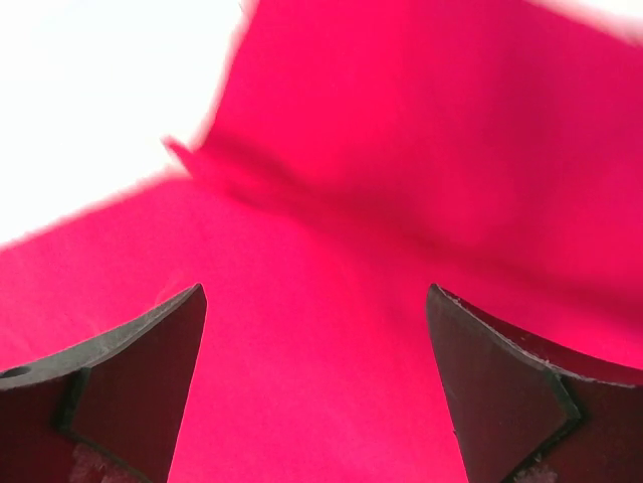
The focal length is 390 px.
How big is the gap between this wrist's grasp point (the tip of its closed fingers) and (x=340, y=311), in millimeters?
69

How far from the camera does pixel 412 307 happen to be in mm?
197

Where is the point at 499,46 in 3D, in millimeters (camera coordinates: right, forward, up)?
(75, 161, 81)

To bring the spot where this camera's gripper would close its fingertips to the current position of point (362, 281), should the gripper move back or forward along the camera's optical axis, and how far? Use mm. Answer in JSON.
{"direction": "forward", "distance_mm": 57}

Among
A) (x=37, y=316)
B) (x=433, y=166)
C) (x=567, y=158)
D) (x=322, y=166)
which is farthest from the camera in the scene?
(x=37, y=316)

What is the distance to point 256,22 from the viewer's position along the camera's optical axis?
211 mm

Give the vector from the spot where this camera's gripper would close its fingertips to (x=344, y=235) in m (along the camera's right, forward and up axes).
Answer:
(0.015, 0.058, 0.024)

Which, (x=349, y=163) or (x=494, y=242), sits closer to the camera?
(x=494, y=242)

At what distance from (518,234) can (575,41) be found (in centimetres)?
7.8

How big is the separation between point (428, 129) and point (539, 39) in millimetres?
53

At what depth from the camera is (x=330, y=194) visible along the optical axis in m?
0.207

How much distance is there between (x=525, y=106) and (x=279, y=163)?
123 millimetres

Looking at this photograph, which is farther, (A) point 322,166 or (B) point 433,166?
(A) point 322,166

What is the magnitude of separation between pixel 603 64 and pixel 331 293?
0.155m

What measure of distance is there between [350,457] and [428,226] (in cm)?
14.4

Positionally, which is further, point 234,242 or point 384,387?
point 234,242

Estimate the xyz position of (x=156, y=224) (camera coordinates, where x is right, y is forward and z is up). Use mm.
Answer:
(-111, 265, 12)

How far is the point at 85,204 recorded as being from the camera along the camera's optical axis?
0.974ft

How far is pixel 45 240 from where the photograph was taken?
326 millimetres

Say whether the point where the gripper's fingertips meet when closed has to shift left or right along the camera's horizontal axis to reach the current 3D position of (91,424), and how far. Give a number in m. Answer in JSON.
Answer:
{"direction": "left", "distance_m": 0.043}

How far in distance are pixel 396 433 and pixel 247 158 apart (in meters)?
0.175

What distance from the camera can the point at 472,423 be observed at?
0.347ft

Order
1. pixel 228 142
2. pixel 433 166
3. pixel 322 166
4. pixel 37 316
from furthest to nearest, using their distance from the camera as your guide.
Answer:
pixel 37 316 > pixel 228 142 > pixel 322 166 > pixel 433 166

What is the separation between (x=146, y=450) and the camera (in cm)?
9.9

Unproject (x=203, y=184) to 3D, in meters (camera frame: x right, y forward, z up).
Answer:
(-0.072, 0.244, 0.036)

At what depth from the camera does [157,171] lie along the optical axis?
26.0 cm

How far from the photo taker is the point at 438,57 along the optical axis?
0.564 ft
